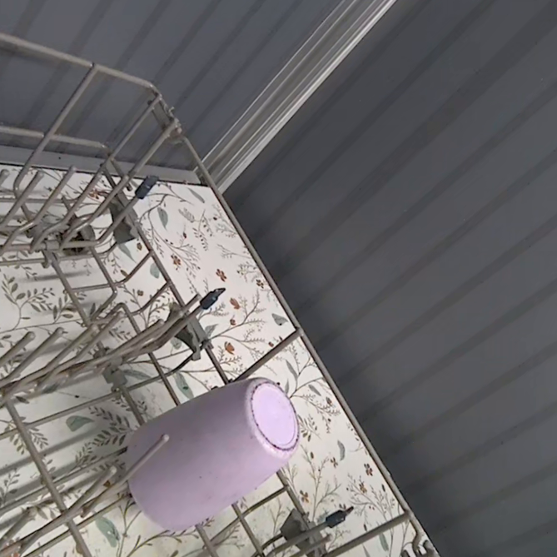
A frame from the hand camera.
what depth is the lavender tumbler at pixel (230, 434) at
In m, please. 0.345 meters.
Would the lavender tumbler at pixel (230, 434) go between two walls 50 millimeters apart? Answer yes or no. No.
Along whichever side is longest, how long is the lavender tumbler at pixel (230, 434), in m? 0.121 meters.
